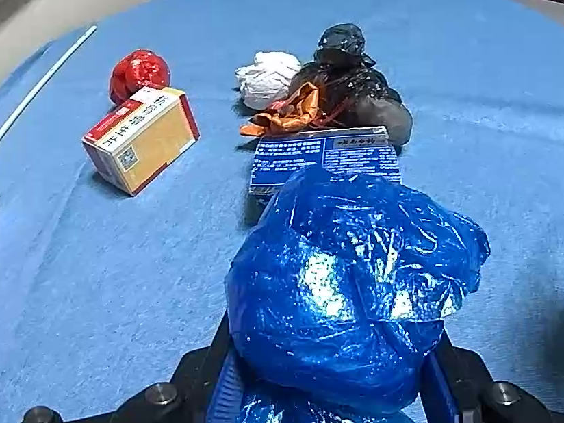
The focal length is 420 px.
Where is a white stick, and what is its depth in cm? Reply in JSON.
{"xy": [33, 92], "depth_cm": 45.6}
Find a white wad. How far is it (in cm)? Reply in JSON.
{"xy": [267, 77], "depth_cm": 33.6}
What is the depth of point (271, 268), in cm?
9.2
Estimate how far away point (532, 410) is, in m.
0.069
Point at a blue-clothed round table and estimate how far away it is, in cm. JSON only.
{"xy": [499, 148], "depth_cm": 30.8}
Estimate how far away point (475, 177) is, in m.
0.290
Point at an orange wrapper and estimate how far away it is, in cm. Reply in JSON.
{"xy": [290, 111], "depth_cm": 28.3}
